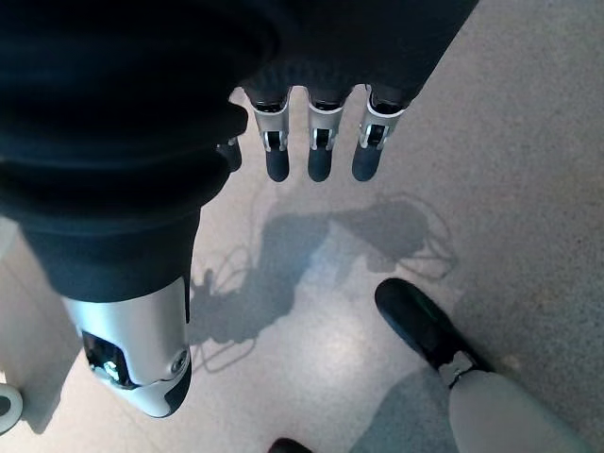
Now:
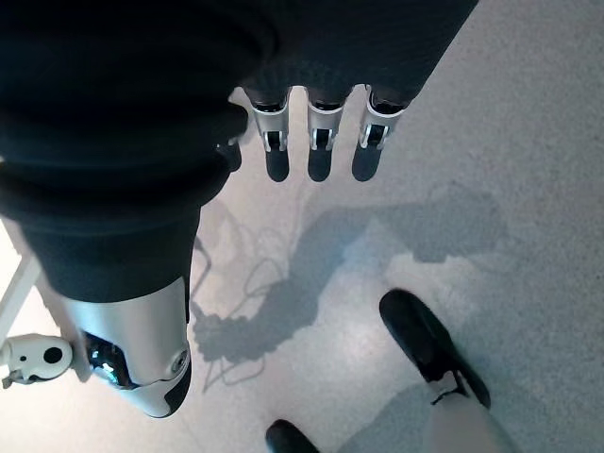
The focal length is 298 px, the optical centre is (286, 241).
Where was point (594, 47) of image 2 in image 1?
[546, 27]
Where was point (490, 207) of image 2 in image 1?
[470, 184]
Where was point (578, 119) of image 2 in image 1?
[541, 94]
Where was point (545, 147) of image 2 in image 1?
[513, 123]
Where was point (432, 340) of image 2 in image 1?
[434, 323]
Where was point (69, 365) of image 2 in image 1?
[19, 417]
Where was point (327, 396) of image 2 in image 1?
[330, 402]
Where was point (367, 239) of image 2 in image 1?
[353, 229]
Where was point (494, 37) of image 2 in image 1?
hidden
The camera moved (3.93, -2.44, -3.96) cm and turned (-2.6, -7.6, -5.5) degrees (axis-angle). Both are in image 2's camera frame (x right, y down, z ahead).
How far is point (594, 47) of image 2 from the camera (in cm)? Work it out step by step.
Same point in image 1: (546, 27)
Lens distortion: too large to triangulate
Estimated depth ≈ 41.0 cm
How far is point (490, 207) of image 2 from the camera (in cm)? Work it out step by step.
Same point in image 1: (470, 184)
Lens distortion: small
Without the rotation = (470, 184) rotated by (2.6, 7.6, 5.5) degrees = (538, 185)
Shift in x = 538 − 490 = 48 px
Pixels from centre = 538 − 286 = 252 px
Depth = (focal length × move right − pixels from centre × move ahead) ÷ shift = (298 × 3.93 − 252 × (-3.96)) ÷ 48 = (1171.14 − (-997.92)) ÷ 48 = 2169.06 ÷ 48 = 45.2 cm
